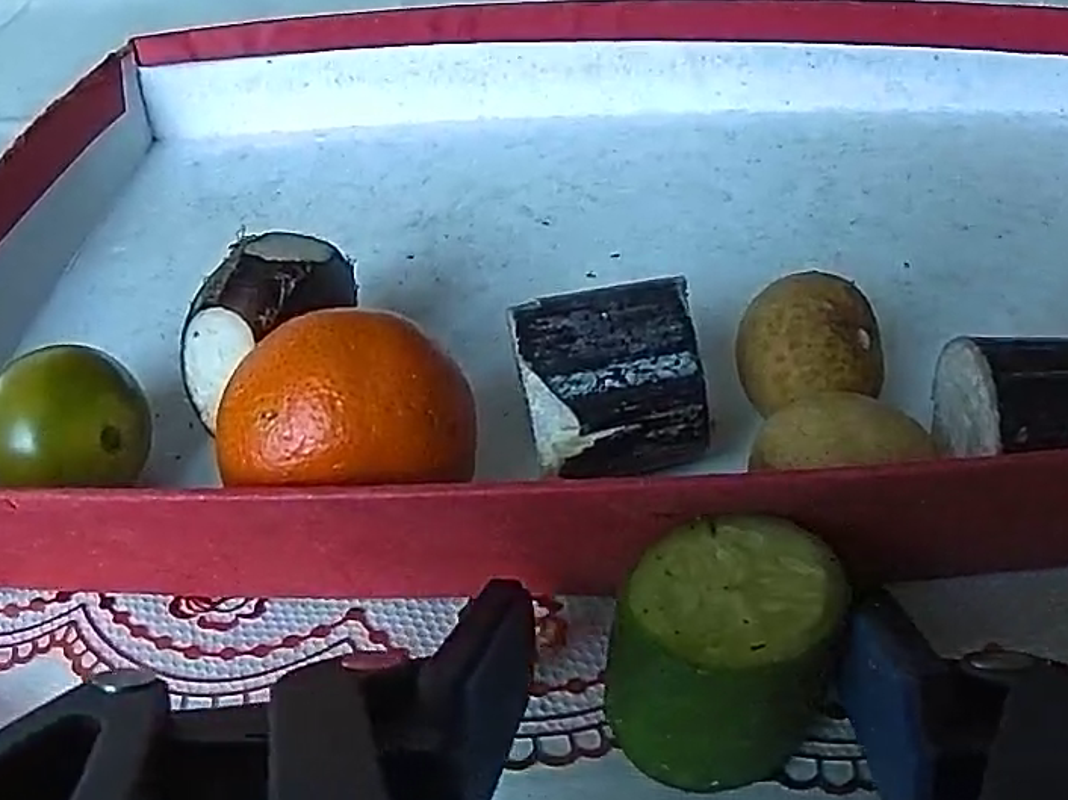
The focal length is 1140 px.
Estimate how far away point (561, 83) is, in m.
0.326
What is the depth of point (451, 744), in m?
0.106
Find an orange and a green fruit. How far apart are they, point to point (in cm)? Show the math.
Orange: at (348, 396), depth ≈ 16.8 cm
Green fruit: at (62, 416), depth ≈ 18.0 cm
Difference across the image ≈ 6.0 cm
Depth difference = 18.0 − 16.8 = 1.2 cm
Distance = √(difference across the image² + depth difference²) = √(6.0² + 1.2²) = 6.1 cm
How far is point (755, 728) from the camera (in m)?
0.147
